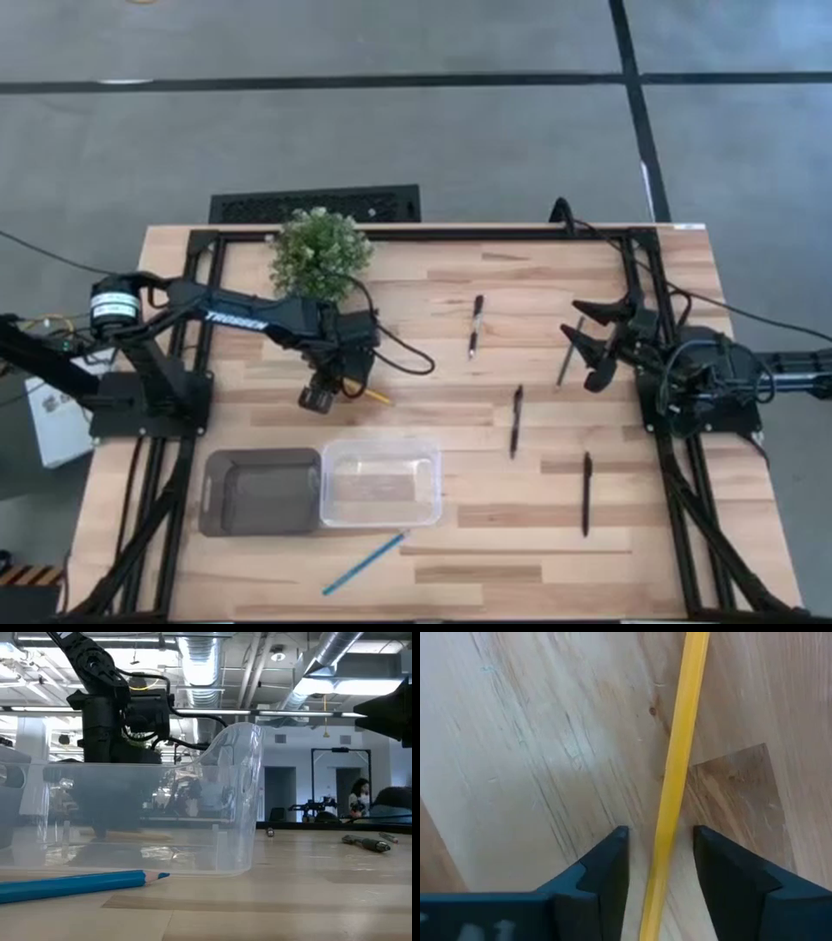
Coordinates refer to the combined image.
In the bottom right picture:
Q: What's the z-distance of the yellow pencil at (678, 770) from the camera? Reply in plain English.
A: The depth of the yellow pencil at (678, 770) is 9.2 centimeters.
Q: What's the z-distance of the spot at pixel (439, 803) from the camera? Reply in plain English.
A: The depth of the spot at pixel (439, 803) is 10.0 centimeters.
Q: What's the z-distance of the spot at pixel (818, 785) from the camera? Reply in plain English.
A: The depth of the spot at pixel (818, 785) is 9.6 centimeters.
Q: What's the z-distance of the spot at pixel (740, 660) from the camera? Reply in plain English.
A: The depth of the spot at pixel (740, 660) is 8.8 centimeters.
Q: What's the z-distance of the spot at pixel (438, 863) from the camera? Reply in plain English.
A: The depth of the spot at pixel (438, 863) is 10.5 centimeters.
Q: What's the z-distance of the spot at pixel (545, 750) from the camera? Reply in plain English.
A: The depth of the spot at pixel (545, 750) is 9.5 centimeters.
